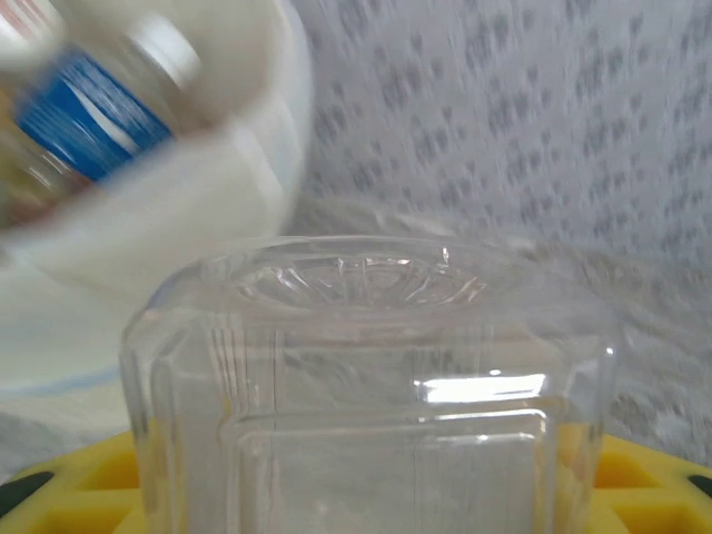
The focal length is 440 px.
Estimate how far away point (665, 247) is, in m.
0.643
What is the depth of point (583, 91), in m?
0.425
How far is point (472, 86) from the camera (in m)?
0.425
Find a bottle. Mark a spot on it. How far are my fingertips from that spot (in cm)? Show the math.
Where the fingertips would meet: pixel (367, 431), depth ≈ 9.3 cm
Bottle: pixel (105, 106), depth ≈ 21.4 cm
Forward = object depth − fingertip depth = 21.4 − 9.3 = 12.1 cm
Right of the fingertips ≈ -12.8 cm
Down from the fingertips ≈ -11.5 cm
Distance = √(forward² + right² + down²) = √(12.1² + (-12.8)² + (-11.5)²) = 21.0 cm
